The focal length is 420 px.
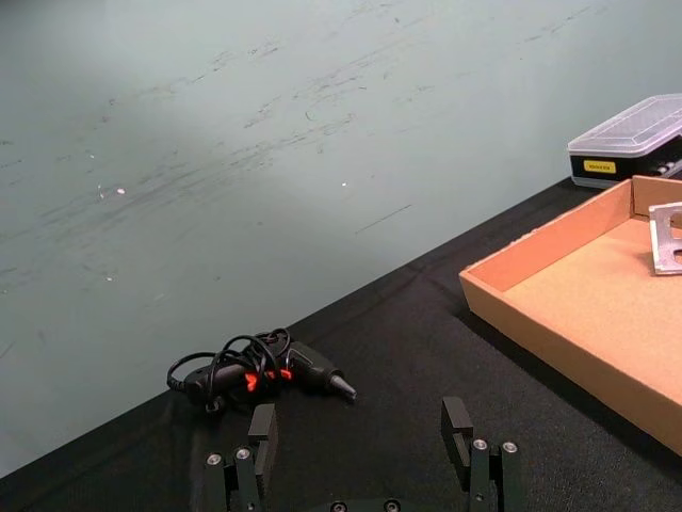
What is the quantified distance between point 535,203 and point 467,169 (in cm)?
29.9

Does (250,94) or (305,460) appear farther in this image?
(250,94)

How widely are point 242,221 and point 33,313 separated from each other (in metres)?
0.334

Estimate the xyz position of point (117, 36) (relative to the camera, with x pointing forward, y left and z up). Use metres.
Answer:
(0.556, 0.301, 0.284)

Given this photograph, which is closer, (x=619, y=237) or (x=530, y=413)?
(x=530, y=413)

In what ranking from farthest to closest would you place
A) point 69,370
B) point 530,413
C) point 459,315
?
point 69,370 → point 459,315 → point 530,413

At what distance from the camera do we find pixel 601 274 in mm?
341

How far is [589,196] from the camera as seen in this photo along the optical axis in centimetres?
46.3

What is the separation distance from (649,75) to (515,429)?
0.910 meters

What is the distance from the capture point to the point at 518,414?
0.852 ft

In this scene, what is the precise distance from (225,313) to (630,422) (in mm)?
600

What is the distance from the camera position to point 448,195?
0.781 meters

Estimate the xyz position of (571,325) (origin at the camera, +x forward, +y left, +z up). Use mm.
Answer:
(304, -167, -56)

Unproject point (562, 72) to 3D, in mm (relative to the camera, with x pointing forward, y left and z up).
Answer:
(777, -410, 331)

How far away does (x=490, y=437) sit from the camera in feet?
0.829

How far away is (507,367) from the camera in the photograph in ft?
0.971

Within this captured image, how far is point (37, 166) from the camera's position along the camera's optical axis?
0.570m

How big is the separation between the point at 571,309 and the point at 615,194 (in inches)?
5.50

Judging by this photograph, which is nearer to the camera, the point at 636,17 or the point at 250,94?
the point at 250,94

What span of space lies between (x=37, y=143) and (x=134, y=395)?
418 mm

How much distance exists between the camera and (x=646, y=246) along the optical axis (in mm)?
352

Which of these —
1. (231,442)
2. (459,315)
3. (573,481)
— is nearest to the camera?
(573,481)

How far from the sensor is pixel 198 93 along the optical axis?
603mm
